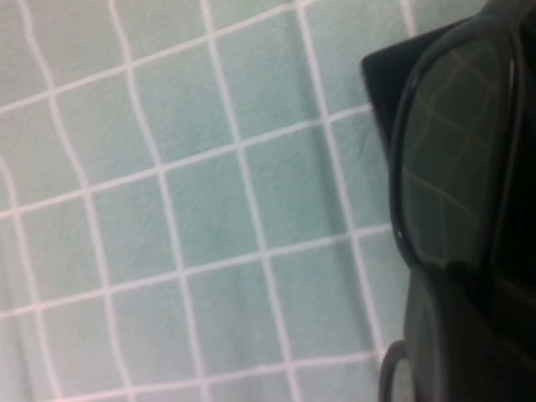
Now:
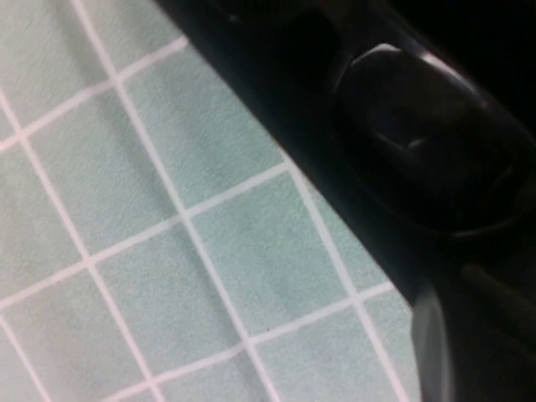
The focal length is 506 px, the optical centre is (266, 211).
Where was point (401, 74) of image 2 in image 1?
out of view
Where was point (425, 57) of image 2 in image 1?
out of view
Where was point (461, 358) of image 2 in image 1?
on the gripper
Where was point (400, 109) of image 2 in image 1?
out of view
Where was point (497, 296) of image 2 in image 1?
on the gripper
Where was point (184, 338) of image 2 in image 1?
out of view
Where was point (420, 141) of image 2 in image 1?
out of view
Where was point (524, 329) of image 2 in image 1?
on the gripper
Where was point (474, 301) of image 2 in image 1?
on the gripper
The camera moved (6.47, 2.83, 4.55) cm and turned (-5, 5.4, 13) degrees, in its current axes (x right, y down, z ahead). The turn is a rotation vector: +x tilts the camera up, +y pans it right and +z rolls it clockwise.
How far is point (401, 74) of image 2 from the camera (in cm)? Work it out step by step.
In image 1: out of view, so can't triangulate
Estimated depth ~ 14.8 cm
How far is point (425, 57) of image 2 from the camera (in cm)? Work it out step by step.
In image 1: out of view, so can't triangulate
Estimated depth ~ 14.7 cm
